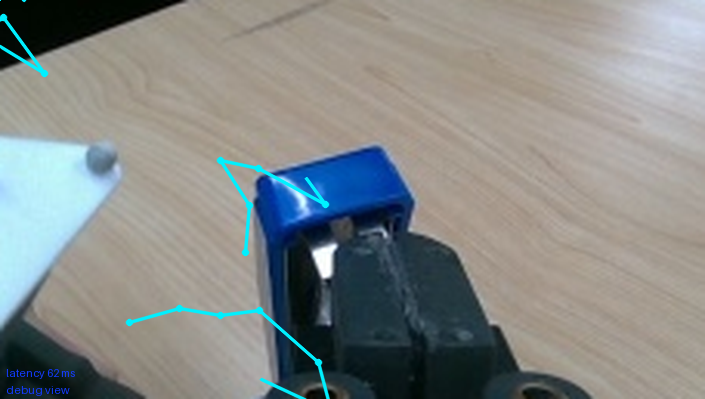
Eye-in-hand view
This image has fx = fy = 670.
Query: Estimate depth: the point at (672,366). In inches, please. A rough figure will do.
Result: 9 in
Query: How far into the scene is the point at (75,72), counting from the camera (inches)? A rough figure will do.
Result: 16 in
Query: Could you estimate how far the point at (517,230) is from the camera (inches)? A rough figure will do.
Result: 11 in
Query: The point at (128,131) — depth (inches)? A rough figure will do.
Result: 14 in
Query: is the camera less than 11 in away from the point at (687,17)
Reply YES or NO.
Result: NO
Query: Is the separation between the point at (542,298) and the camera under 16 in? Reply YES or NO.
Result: YES
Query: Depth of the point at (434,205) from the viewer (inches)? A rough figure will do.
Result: 12 in
